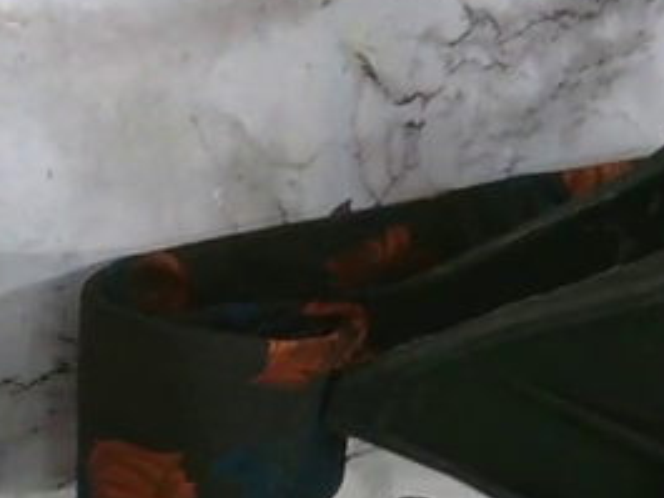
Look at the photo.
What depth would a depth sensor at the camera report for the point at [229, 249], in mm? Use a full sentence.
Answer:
The point at [229, 249] has a depth from the camera of 213 mm.
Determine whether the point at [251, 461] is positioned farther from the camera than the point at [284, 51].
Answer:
No.
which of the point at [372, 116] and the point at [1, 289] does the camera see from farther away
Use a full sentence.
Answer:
Of the two, the point at [372, 116] and the point at [1, 289], the farther is the point at [372, 116].
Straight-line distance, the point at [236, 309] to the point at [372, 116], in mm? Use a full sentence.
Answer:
A straight line from the point at [236, 309] to the point at [372, 116] would be 64 mm long.
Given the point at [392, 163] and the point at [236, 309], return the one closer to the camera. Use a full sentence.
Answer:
Of the point at [392, 163] and the point at [236, 309], the one in front from the camera's view is the point at [236, 309].
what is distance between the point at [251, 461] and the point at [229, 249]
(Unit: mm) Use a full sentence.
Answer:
The estimated distance from the point at [229, 249] to the point at [251, 461] is 54 mm.
